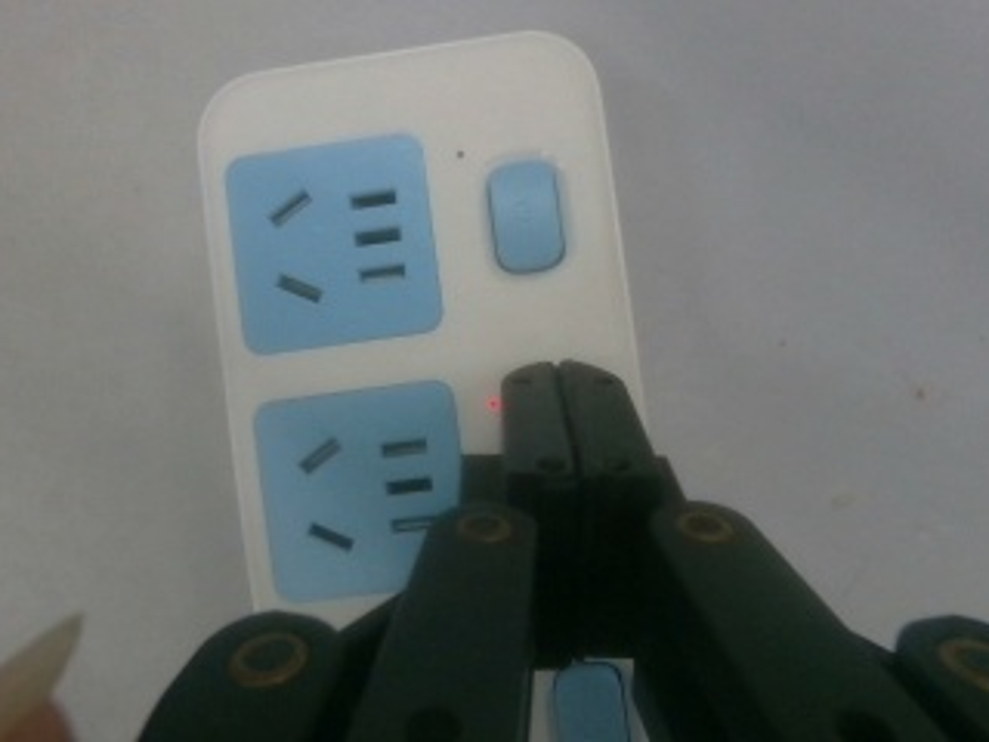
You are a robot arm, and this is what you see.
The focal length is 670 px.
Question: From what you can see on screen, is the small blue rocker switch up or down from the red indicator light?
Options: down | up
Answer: up

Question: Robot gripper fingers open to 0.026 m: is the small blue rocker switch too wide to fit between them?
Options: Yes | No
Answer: No

